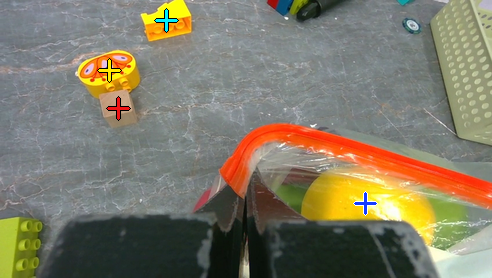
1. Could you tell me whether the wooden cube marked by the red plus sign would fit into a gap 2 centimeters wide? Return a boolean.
False
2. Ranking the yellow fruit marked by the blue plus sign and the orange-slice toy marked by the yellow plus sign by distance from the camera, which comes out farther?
The orange-slice toy.
